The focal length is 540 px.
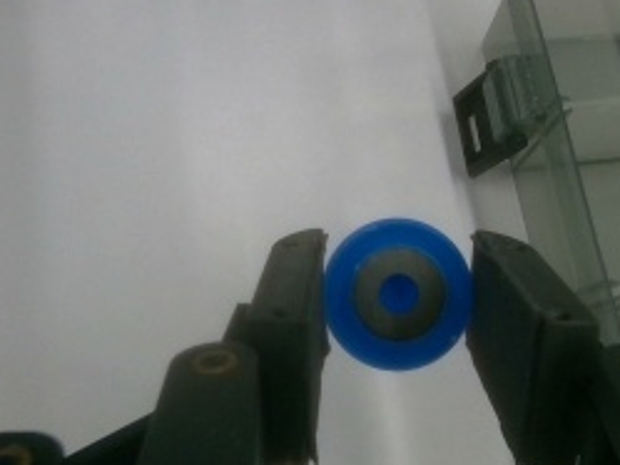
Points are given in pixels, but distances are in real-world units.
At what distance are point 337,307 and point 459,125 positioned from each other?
0.10 metres

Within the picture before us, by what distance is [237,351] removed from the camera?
2.77 inches

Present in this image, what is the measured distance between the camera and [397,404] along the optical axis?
0.15m

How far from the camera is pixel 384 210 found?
0.17m

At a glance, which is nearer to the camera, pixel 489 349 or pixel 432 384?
pixel 489 349

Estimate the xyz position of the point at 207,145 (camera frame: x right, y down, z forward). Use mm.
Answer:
(-32, -28, 175)

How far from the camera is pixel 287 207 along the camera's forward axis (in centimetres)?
17.0

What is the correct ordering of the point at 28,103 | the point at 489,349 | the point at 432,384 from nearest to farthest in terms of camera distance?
the point at 489,349 → the point at 432,384 → the point at 28,103

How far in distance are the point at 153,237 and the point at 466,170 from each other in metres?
0.10

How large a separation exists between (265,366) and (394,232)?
33mm

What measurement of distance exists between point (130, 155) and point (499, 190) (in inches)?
4.65

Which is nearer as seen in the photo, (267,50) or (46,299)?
(46,299)

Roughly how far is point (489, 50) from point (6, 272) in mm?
166

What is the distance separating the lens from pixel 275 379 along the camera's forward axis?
0.07m

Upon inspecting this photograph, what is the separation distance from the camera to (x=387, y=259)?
91 millimetres

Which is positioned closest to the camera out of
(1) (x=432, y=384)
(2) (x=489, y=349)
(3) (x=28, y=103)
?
(2) (x=489, y=349)

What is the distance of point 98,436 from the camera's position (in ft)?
0.50

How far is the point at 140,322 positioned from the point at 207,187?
45 millimetres

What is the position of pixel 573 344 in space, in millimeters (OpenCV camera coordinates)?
(34, 14, 67)

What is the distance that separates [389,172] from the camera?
174 millimetres

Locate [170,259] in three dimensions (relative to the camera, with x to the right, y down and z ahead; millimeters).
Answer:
(-41, 8, 165)

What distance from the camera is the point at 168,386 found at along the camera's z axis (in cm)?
6.4

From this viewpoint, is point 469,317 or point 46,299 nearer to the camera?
point 469,317
